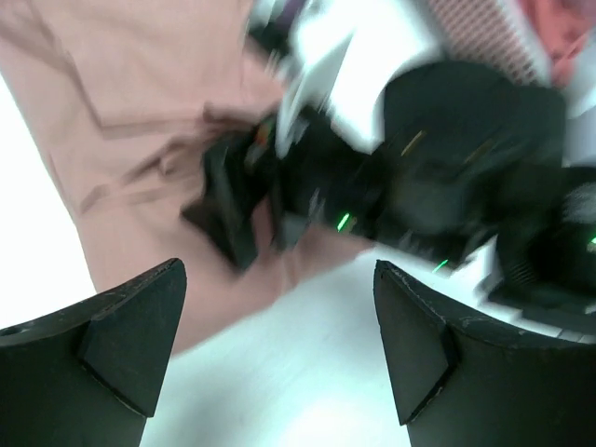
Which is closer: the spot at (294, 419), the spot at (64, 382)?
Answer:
the spot at (64, 382)
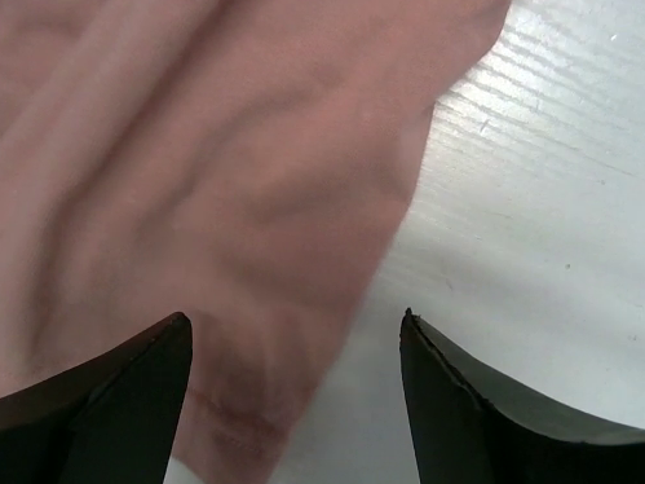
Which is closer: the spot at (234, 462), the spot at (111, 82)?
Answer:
the spot at (111, 82)
